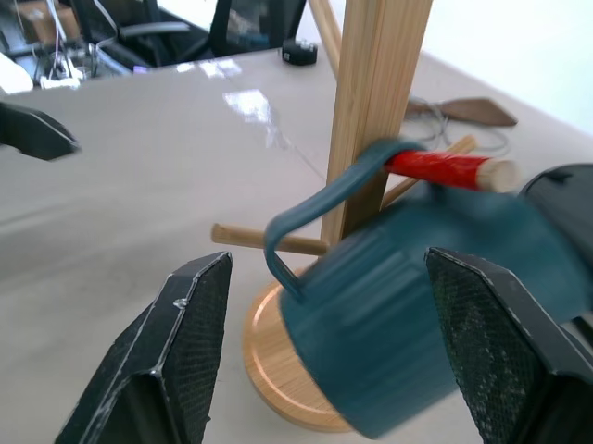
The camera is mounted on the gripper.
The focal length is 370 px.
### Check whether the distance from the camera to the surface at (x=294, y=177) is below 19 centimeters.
No.

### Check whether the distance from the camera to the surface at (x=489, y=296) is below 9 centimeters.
Yes.

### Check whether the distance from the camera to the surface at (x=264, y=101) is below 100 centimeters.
Yes.

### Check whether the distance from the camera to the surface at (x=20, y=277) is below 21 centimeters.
No.

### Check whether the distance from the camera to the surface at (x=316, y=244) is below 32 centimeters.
Yes.

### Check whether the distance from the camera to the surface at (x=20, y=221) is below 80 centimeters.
Yes.

